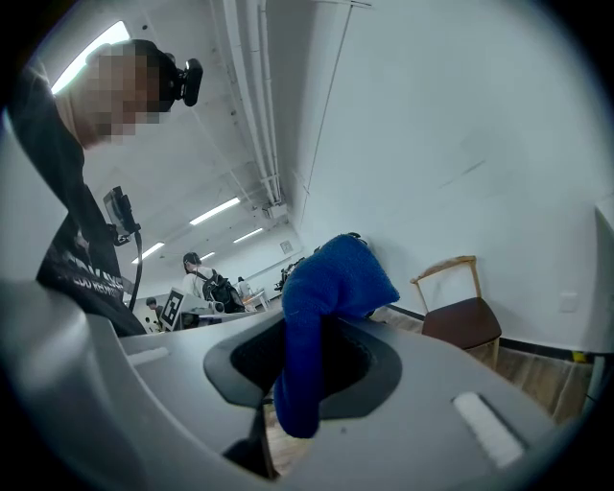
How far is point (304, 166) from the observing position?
2256 mm

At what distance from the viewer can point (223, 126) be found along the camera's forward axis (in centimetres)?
202.2

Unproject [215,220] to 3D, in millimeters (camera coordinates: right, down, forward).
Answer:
(-2933, -648, 4178)

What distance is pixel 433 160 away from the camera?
1.826ft

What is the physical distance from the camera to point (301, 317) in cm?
8.3

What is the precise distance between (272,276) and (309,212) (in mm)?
3123

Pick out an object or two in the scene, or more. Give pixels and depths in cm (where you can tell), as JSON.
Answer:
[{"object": "blue cloth", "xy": [321, 309], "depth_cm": 8.7}, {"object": "chair", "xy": [463, 316]}]

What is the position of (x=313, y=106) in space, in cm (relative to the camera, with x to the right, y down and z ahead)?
(6.7, -145.2, 124.8)

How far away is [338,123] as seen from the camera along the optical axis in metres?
1.087

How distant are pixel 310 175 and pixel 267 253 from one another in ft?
12.442

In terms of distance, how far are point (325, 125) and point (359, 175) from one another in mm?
665

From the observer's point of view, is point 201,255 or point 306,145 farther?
point 201,255

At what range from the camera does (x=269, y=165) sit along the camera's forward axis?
7.833 feet

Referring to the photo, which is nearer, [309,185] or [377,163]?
[377,163]

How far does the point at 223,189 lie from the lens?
3294 millimetres

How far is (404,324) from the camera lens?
121.6cm

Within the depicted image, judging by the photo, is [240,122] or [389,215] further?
[240,122]

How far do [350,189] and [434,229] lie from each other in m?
0.904
